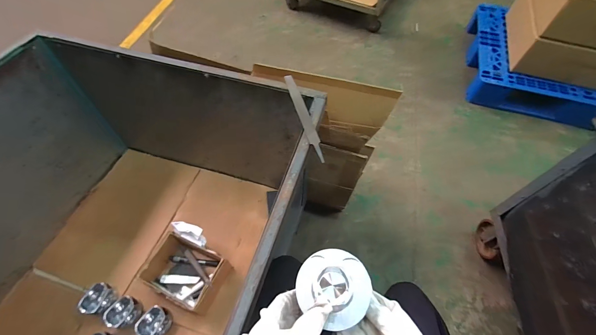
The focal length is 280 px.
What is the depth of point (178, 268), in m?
0.768
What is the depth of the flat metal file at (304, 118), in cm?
57.4
